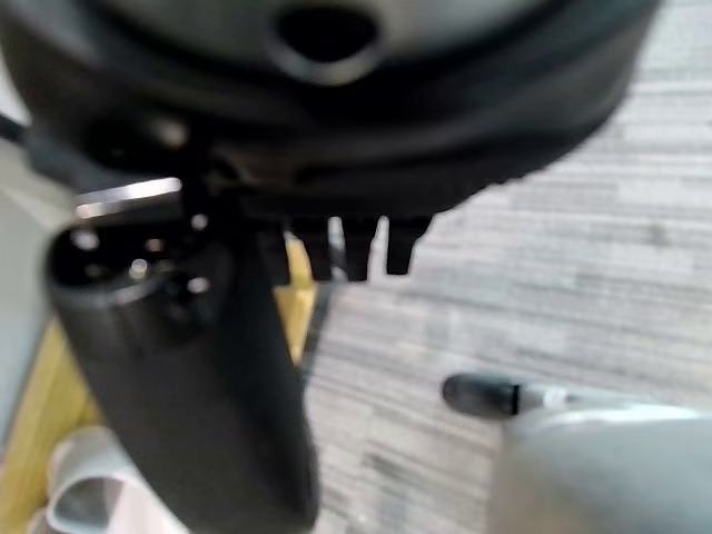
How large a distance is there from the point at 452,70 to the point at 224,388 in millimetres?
69

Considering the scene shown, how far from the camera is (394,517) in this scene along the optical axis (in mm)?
557

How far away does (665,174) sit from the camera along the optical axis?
1.667ft

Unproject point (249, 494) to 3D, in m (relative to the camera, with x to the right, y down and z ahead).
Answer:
(-0.026, 0.054, 0.083)

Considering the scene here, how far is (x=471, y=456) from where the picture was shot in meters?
0.528

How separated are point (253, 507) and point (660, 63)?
31.99 inches

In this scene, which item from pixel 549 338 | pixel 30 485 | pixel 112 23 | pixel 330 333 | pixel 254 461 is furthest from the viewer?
pixel 330 333

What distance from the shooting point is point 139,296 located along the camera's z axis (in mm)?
56

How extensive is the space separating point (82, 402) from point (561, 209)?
769 mm

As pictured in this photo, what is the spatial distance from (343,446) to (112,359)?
25.14 inches

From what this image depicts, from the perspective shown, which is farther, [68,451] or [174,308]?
[68,451]

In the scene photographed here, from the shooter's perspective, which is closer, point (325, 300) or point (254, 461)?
point (254, 461)

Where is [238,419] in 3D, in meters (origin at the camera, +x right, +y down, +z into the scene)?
(-0.025, 0.031, 0.073)

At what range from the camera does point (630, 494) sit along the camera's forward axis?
0.548 feet

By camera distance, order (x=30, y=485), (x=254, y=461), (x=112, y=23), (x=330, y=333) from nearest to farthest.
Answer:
(x=112, y=23) → (x=254, y=461) → (x=30, y=485) → (x=330, y=333)

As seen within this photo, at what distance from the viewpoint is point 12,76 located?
0.045 metres

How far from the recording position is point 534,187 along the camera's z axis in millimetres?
581

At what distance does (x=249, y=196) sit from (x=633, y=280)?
2.011 ft

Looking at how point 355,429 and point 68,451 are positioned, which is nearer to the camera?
point 68,451

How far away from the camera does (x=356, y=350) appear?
0.654 metres

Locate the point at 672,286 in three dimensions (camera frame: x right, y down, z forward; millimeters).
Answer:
(456, 12, 475)

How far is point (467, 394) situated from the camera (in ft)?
1.742
